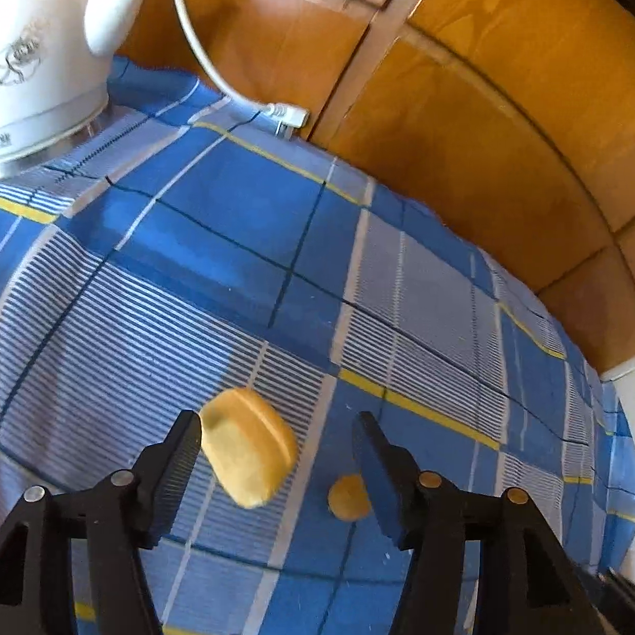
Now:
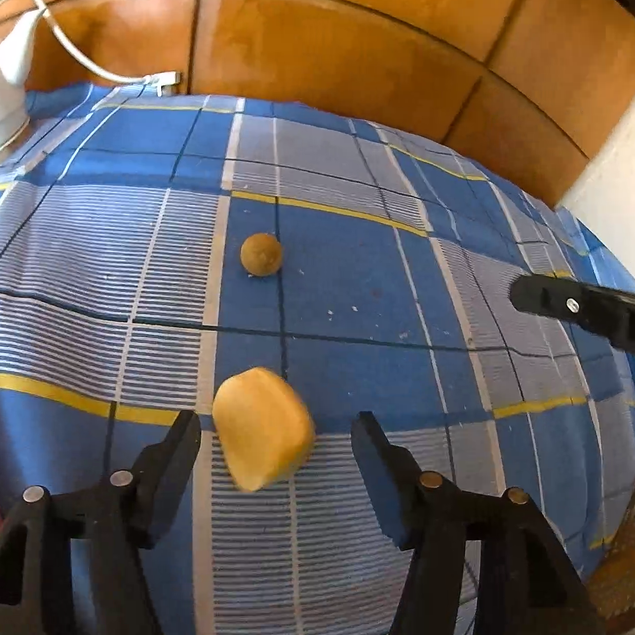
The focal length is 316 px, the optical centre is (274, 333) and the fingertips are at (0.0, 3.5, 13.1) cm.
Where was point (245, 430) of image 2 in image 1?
out of view
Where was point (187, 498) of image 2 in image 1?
out of view
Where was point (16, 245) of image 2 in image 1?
[40, 373]
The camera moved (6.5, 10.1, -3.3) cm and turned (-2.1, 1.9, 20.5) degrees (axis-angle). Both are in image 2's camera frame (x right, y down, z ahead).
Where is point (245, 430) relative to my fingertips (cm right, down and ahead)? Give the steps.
Same point in image 1: out of view, so can't triangulate
Depth ≈ 11.1 cm
Right of the camera = (x - centre x) · depth / focal length = (245 - 274) · 11.1 / 316 = -1.0 cm
Down from the camera = (y - centre y) · depth / focal length = (430 - 333) · 11.1 / 316 = 3.4 cm
Offset = (right, down, depth) - fingertips = (-1.0, 3.4, 11.1) - (0.0, 3.5, 13.1) = (-1.0, -0.1, -2.0) cm
Is that point where the fingertips would close? yes
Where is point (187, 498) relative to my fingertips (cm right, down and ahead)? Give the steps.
Same point in image 1: out of view, so can't triangulate
Depth ≈ 11.3 cm
Right of the camera ≈ -3.6 cm
Down from the camera ≈ 6.8 cm
Offset = (right, down, depth) - fingertips = (-3.6, 6.8, 11.3) - (0.0, 3.5, 13.1) = (-3.6, 3.3, -1.8) cm
Is that point where the fingertips would close? no
